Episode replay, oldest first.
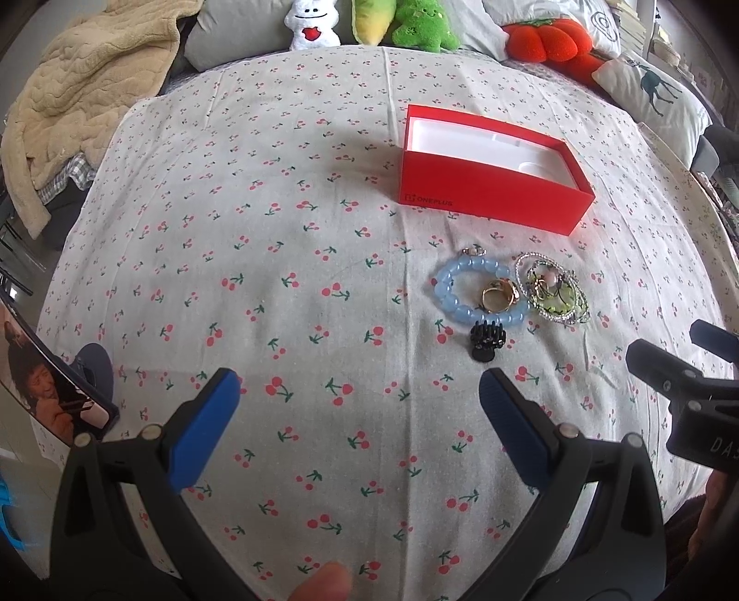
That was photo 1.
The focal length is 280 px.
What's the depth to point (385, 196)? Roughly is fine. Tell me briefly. 9 in, roughly.
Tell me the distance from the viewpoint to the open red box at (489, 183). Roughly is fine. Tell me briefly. 8 in or so.
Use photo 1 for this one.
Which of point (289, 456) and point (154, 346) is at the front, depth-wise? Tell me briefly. I'd say point (289, 456).
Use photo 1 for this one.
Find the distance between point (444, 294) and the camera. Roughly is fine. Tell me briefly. 8 in, roughly.
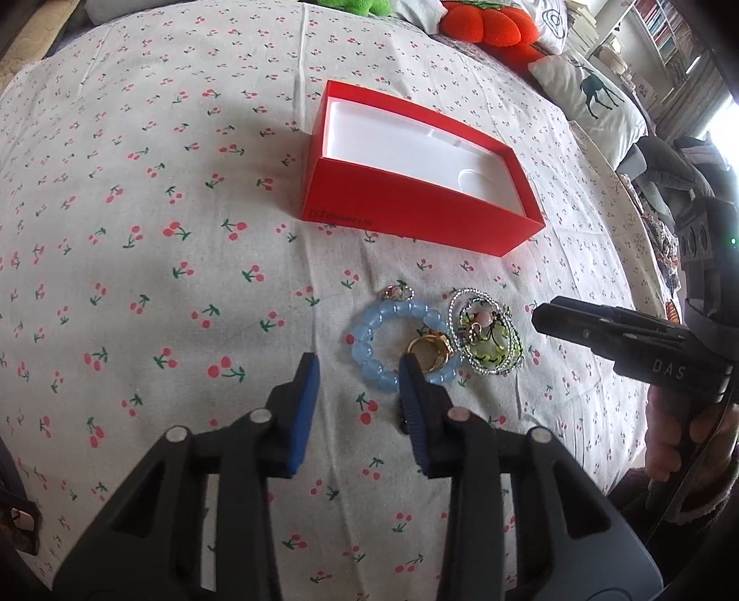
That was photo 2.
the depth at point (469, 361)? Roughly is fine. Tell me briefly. 7 in.
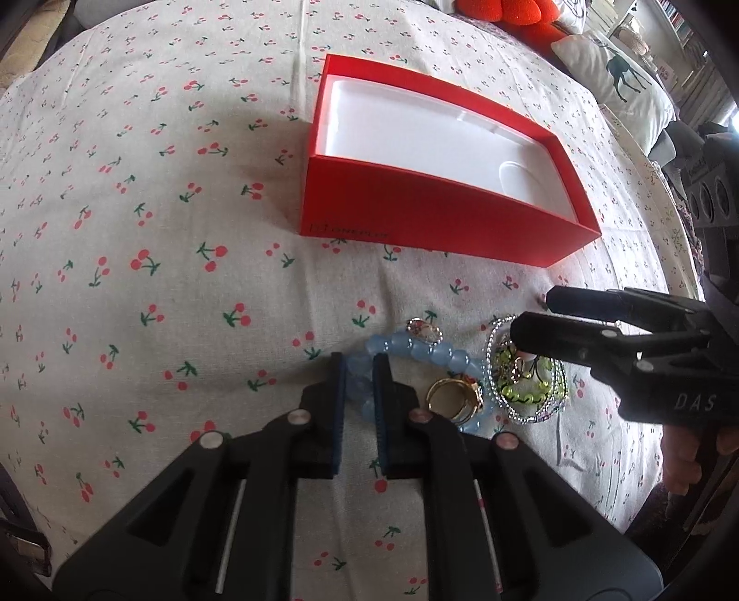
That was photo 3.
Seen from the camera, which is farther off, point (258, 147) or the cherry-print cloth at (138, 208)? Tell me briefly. point (258, 147)
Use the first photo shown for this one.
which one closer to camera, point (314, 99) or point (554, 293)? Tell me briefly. Point (554, 293), I think.
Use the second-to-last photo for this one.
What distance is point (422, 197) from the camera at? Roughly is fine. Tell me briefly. Roughly 6 in from the viewpoint.
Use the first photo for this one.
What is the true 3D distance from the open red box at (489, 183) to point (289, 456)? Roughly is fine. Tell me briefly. Around 9 in.
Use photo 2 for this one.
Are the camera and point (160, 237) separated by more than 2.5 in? yes
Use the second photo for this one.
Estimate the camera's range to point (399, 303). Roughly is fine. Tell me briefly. Roughly 7 in.
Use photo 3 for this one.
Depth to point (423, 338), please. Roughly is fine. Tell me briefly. 5 in from the camera.
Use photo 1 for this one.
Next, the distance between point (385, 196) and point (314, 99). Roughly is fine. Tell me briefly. Around 9 in, point to point.
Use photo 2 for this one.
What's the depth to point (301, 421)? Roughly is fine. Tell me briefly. Depth: 3 in.
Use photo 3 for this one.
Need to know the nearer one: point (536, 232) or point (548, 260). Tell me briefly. Point (536, 232) is closest.
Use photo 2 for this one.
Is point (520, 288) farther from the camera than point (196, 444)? yes
